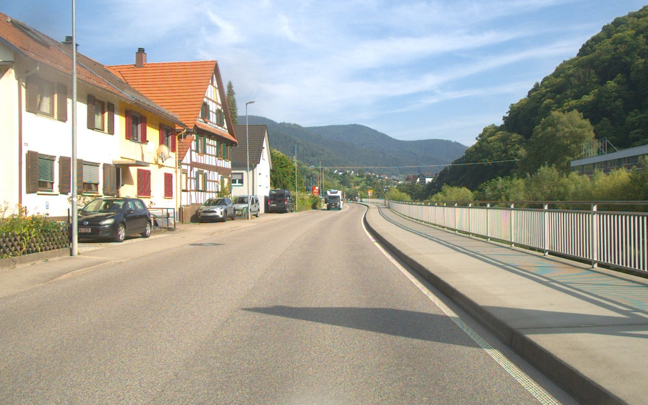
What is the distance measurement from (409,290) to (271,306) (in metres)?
2.71

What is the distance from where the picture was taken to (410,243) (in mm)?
17818

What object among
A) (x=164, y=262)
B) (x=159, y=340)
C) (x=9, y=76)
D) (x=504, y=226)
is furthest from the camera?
(x=9, y=76)

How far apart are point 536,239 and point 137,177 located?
20146 millimetres

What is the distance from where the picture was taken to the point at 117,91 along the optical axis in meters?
26.1

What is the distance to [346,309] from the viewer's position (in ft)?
26.7

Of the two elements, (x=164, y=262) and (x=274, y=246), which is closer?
(x=164, y=262)

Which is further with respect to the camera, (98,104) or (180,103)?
(180,103)

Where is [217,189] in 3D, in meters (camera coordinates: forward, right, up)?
(43.44, -8.11, 0.90)

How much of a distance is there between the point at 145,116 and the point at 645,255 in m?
25.0

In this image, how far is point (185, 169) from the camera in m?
37.2

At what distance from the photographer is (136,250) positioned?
17117 mm

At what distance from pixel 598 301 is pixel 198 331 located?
514 centimetres

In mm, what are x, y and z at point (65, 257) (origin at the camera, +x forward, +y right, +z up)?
(14232, -6421, -1296)

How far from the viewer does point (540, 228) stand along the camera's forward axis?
44.2ft

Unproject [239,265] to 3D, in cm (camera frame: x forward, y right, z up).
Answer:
(1366, -203, -145)

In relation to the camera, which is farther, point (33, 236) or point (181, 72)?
point (181, 72)

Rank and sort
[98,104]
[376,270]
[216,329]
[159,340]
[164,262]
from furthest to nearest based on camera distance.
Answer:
[98,104] → [164,262] → [376,270] → [216,329] → [159,340]

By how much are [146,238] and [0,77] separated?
282 inches

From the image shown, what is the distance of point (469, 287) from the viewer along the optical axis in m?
8.85

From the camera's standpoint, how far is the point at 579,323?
6216 mm

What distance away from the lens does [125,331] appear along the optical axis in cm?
682

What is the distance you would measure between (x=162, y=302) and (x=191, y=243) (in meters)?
12.1
